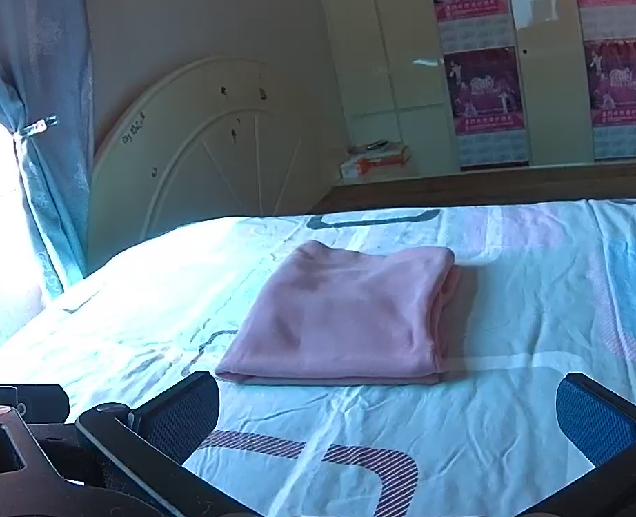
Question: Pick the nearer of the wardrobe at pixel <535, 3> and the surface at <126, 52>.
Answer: Between the wardrobe at pixel <535, 3> and the surface at <126, 52>, the lens is nearest to the surface at <126, 52>.

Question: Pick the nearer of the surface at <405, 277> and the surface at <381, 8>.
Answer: Between the surface at <405, 277> and the surface at <381, 8>, the lens is nearest to the surface at <405, 277>.

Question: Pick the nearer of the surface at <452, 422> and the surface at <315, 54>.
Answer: Between the surface at <452, 422> and the surface at <315, 54>, the lens is nearest to the surface at <452, 422>.

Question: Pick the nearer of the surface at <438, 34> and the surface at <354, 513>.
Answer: Between the surface at <438, 34> and the surface at <354, 513>, the lens is nearest to the surface at <354, 513>.

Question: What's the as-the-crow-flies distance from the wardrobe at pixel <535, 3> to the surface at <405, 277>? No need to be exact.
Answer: Taking depth into account, the wardrobe at pixel <535, 3> and the surface at <405, 277> are 8 feet apart.

